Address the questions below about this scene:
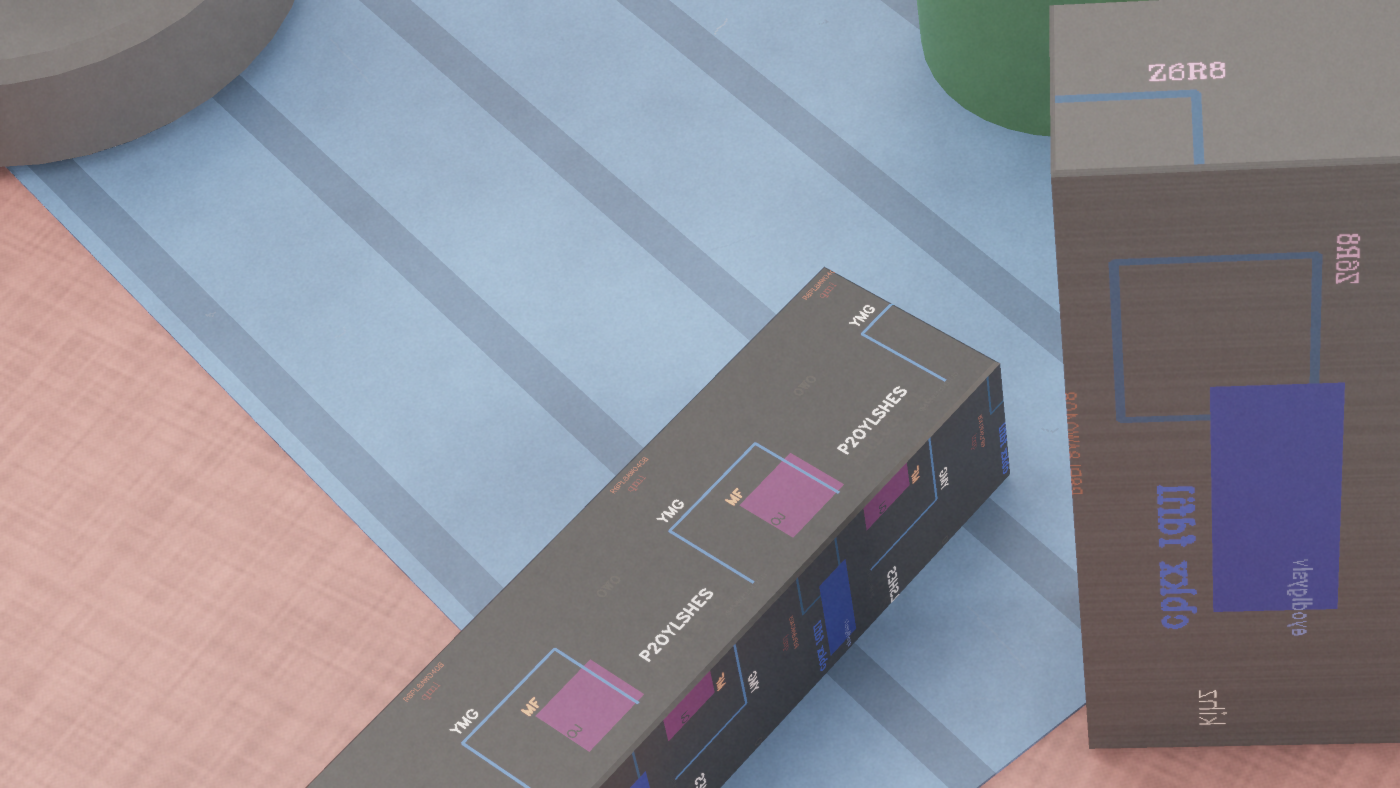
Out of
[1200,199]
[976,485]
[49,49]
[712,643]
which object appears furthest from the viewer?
[49,49]

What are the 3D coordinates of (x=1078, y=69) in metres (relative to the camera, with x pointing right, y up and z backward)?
(0.061, 0.053, -0.563)

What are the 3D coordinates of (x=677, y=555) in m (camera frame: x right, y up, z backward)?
(-0.004, -0.031, -0.674)

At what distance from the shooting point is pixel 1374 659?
650 millimetres

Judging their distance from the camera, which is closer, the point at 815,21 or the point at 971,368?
the point at 971,368

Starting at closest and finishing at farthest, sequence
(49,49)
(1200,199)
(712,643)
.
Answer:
(1200,199)
(712,643)
(49,49)

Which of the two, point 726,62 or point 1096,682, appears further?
point 726,62

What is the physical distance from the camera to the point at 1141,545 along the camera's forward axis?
24.64 inches

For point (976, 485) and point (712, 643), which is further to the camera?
point (976, 485)

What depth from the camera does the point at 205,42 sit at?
2.647 ft

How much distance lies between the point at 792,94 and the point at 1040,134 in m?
0.059

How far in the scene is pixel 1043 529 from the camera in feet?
2.344

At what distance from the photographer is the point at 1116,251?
563 millimetres

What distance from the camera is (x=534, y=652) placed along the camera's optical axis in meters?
0.664

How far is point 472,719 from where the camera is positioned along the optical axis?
65.6 centimetres

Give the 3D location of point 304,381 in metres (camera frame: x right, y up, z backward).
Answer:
(-0.087, 0.003, -0.764)

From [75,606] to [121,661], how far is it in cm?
1.9

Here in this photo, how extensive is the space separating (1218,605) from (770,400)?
106 mm

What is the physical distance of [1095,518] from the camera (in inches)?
24.42

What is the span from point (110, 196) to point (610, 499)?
0.184m

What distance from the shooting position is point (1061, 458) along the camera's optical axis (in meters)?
0.725

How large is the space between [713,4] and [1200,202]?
0.287 m

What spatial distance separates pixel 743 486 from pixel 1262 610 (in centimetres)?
10.7
